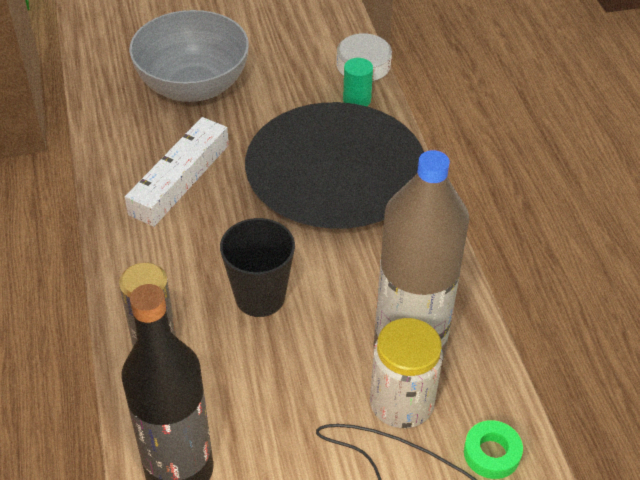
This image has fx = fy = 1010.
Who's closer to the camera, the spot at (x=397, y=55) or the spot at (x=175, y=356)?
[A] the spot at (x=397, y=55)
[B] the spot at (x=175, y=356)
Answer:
B
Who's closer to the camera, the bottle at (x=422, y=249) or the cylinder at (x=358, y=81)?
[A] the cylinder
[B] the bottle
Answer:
B
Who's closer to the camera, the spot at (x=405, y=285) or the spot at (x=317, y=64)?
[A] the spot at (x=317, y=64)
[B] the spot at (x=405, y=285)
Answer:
B
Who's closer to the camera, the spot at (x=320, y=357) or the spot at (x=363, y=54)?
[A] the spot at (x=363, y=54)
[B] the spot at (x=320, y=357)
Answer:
B
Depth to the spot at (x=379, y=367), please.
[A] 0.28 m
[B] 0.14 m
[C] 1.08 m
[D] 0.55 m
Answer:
C
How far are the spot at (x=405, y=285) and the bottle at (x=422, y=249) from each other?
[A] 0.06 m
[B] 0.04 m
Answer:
A
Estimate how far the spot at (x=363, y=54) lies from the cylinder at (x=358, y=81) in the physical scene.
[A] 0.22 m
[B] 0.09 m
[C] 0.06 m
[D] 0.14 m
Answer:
B
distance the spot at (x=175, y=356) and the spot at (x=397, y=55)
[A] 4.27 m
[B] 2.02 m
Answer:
B
